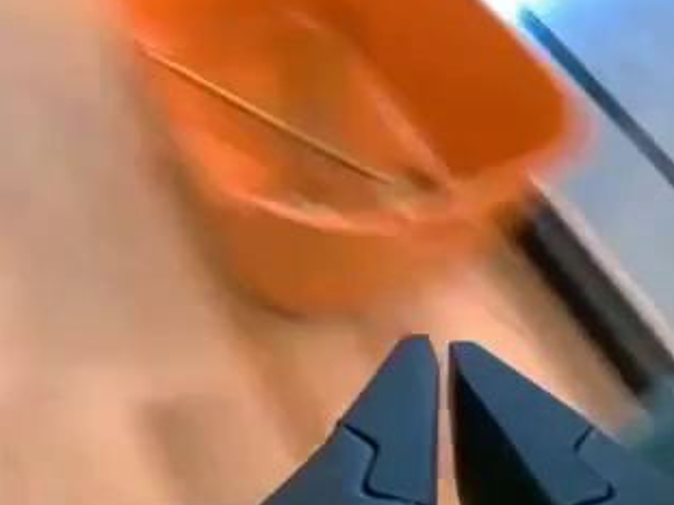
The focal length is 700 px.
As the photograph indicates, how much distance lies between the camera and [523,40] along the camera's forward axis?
0.915 feet

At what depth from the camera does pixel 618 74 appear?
77.74 inches

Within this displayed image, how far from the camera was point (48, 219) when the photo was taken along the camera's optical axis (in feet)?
0.932

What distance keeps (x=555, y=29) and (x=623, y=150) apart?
490 millimetres

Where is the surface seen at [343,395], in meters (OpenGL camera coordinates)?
(0.003, -0.054, -0.264)

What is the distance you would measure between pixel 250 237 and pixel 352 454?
0.583 ft

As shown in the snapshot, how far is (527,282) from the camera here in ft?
1.027

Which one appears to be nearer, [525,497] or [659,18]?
[525,497]

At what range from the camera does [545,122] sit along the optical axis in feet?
0.901

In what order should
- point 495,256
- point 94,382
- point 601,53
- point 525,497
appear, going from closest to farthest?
point 525,497 → point 94,382 → point 495,256 → point 601,53

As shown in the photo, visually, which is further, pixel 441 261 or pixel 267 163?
pixel 267 163

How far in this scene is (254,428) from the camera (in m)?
0.251

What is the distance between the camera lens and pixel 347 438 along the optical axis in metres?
0.070

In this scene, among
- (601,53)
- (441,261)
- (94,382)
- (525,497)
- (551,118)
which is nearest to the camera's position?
(525,497)

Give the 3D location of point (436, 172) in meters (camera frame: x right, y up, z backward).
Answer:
(0.048, 0.038, -0.330)

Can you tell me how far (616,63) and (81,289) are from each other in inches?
80.49

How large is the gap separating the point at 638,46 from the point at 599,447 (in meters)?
2.307

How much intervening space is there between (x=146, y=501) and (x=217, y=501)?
2.2cm

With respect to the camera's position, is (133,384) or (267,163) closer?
(133,384)

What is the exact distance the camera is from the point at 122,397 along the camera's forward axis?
0.248m

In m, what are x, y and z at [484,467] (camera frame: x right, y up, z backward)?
(0.017, -0.024, -0.078)

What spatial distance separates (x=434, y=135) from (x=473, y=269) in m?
0.069

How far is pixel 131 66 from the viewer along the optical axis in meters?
0.343
